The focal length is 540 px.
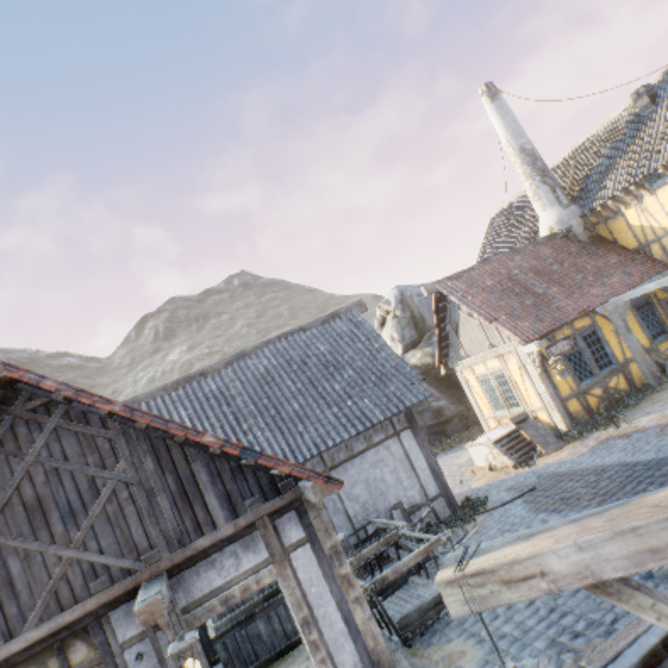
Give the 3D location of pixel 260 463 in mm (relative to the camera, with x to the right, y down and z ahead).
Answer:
(-899, 1568, 6782)

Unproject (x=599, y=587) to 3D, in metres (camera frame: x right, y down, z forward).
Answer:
(1.17, 1.10, 2.44)

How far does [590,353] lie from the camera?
16.2 meters

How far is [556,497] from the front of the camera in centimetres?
1173

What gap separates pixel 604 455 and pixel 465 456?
7096 mm

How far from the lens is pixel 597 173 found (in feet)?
63.2

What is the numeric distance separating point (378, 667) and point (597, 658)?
2.68 metres

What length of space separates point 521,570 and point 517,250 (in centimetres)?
1780

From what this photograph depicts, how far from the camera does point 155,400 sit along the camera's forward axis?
1376 cm

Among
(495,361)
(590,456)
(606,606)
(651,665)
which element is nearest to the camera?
(651,665)

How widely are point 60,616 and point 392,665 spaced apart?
414 cm

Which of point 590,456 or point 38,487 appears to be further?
point 590,456

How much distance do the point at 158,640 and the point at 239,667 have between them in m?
4.53

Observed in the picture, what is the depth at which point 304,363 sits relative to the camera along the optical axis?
14.3 meters

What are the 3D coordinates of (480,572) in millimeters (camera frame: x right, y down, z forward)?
(679, 1091, 2573)

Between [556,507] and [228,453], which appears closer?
[228,453]

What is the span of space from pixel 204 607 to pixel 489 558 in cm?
544

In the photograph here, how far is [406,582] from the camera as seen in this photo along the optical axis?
1084 cm

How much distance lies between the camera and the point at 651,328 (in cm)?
1710

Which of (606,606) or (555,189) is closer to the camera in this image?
(606,606)

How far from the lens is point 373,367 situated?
1404 centimetres

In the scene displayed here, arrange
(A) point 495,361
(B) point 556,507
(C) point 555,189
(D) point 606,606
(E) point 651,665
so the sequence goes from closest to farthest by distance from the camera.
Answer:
(E) point 651,665
(D) point 606,606
(B) point 556,507
(A) point 495,361
(C) point 555,189

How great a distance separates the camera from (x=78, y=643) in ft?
21.5
